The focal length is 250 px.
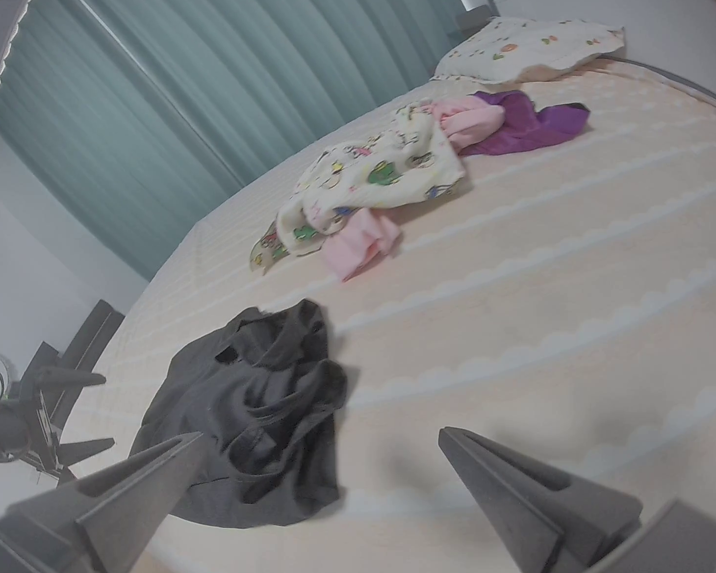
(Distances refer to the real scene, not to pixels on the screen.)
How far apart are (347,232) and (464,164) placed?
211 millimetres

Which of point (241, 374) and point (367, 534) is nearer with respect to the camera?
point (367, 534)

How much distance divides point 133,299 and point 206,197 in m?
1.398

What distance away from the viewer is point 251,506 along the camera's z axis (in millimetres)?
134

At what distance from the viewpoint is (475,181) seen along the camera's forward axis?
30.8cm

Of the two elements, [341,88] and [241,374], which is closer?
[241,374]

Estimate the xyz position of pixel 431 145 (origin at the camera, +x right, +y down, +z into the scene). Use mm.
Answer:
(101, -185, 316)

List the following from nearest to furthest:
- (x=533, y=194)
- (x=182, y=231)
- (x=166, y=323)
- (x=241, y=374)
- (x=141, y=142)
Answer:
(x=241, y=374) < (x=533, y=194) < (x=166, y=323) < (x=141, y=142) < (x=182, y=231)

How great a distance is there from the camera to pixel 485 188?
0.950ft

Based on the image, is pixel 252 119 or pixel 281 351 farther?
pixel 252 119

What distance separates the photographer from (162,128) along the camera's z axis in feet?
3.966

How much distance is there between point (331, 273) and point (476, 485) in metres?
0.271

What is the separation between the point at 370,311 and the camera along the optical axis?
0.800 feet

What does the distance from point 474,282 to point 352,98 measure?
1.506 metres

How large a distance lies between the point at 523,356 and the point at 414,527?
0.408 feet

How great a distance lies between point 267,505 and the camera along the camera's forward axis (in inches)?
5.18

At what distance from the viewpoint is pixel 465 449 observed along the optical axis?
0.075 metres

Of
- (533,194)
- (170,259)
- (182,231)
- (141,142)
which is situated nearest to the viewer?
(533,194)

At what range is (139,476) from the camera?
1.55 inches

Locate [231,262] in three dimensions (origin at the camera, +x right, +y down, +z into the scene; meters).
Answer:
(-0.286, -0.059, 0.533)

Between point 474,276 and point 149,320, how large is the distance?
0.819 metres

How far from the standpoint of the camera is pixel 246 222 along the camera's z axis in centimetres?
70.0

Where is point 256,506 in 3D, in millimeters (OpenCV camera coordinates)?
(-67, 157, 133)
